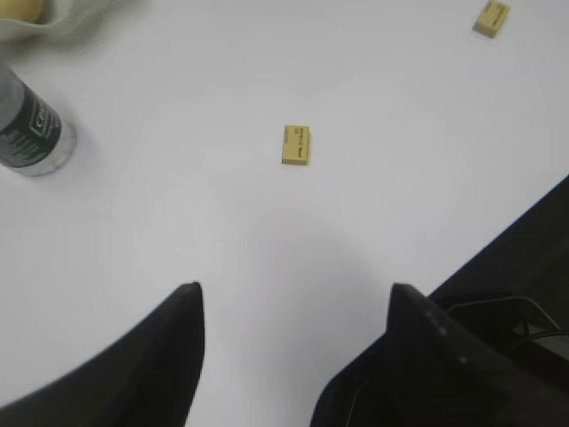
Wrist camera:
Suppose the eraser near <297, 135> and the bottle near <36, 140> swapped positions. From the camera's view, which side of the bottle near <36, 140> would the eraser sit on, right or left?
left

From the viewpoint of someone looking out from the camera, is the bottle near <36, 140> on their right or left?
left

